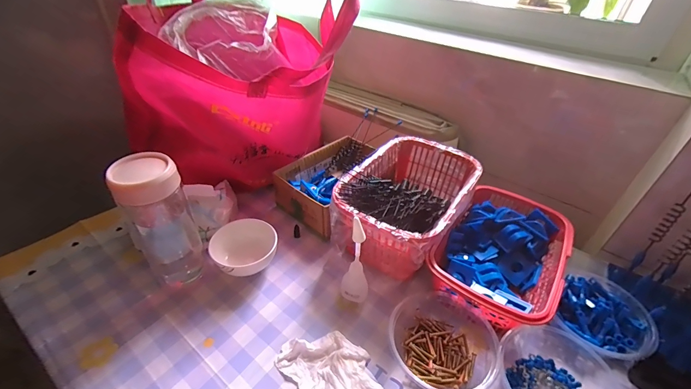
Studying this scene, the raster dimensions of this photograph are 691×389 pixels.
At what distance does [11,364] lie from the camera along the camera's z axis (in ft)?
3.25

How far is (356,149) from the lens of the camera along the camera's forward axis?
591 mm

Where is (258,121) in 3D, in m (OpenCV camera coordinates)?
(-0.122, -0.102, 0.454)

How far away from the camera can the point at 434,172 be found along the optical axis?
55.3 centimetres

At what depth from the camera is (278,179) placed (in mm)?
512

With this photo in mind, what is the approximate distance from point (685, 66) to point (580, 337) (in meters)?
0.47

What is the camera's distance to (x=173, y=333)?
0.38m

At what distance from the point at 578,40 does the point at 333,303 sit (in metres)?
0.90

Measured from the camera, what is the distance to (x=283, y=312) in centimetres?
41.0

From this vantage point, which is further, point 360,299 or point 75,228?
point 75,228

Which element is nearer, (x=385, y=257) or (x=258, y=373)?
(x=258, y=373)

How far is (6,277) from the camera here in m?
0.43

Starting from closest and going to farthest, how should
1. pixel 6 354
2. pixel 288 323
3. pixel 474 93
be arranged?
1. pixel 288 323
2. pixel 474 93
3. pixel 6 354

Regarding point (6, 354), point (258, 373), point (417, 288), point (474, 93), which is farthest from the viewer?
point (6, 354)

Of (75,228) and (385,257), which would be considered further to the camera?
(75,228)

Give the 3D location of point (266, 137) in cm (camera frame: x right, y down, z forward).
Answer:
(-12.2, -8.8, 49.6)

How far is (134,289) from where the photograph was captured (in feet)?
1.39

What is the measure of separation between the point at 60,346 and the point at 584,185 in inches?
33.27

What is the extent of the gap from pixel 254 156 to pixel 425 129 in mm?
302

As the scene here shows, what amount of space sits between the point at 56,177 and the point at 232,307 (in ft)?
2.19

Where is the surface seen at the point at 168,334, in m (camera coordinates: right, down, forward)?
(-0.212, 0.167, 0.381)

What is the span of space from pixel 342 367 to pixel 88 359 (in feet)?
0.93

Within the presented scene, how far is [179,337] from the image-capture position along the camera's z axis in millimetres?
377
